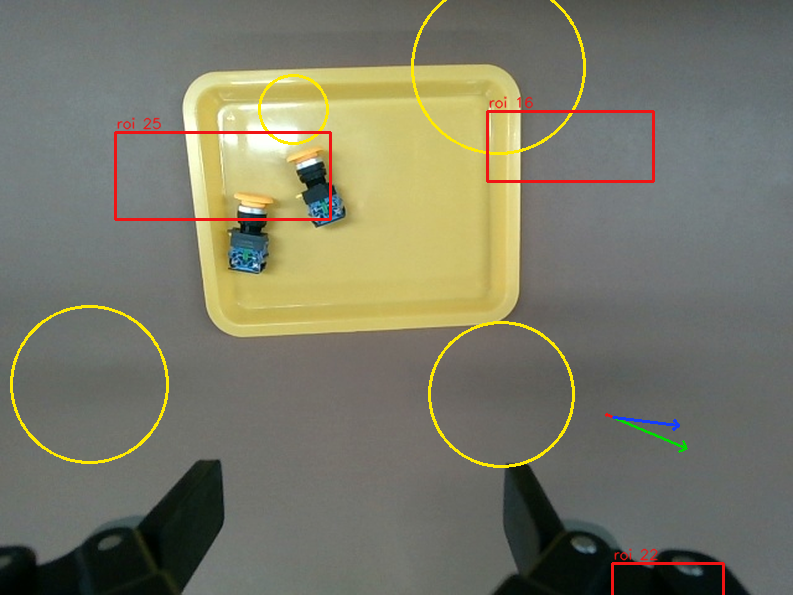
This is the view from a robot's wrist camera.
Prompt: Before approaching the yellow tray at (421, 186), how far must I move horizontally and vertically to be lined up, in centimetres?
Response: right by 3.8 centimetres; up by 13.9 centimetres

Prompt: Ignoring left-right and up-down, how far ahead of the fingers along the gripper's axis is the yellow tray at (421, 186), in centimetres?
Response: 37.3 centimetres

